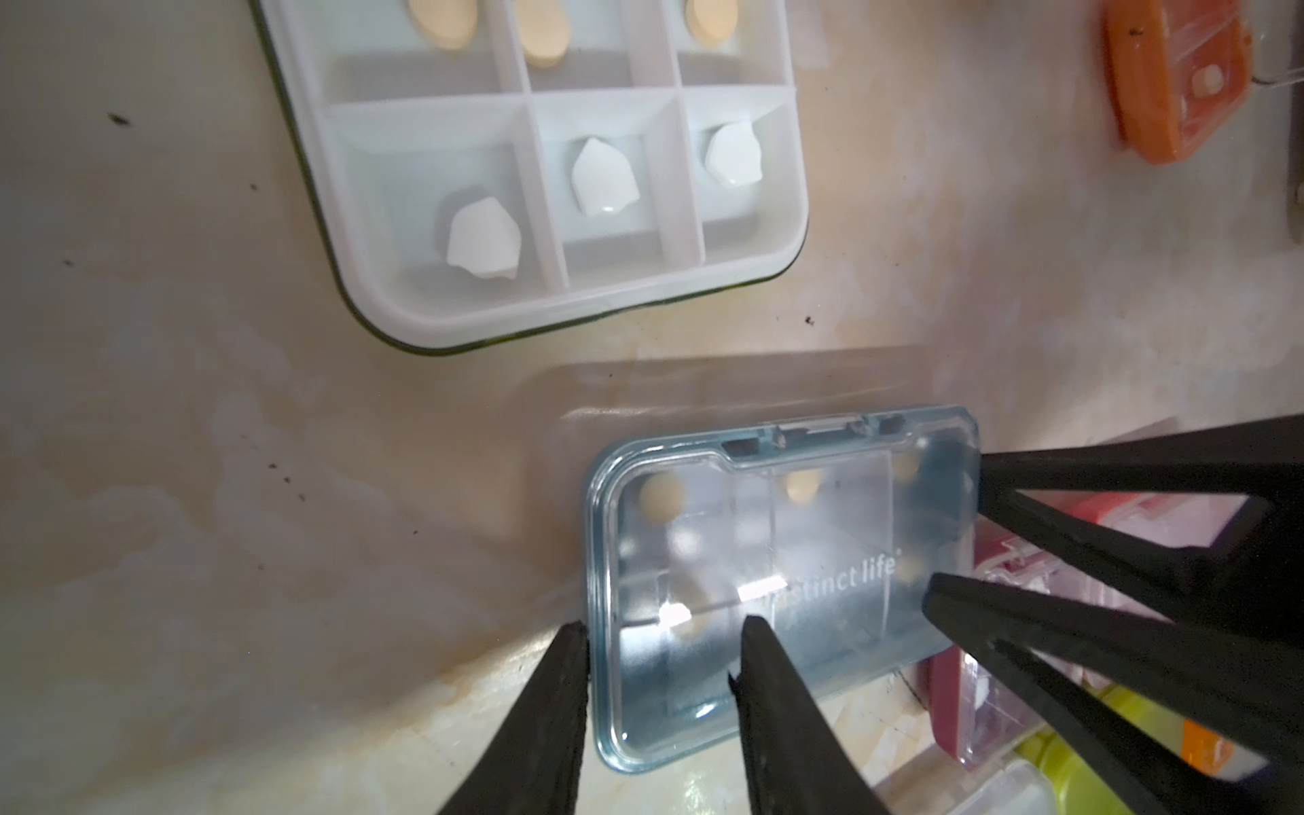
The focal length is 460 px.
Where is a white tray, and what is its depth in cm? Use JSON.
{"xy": [428, 128], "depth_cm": 7.5}
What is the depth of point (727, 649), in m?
0.10
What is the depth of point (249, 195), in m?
0.07
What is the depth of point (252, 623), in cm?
8.1
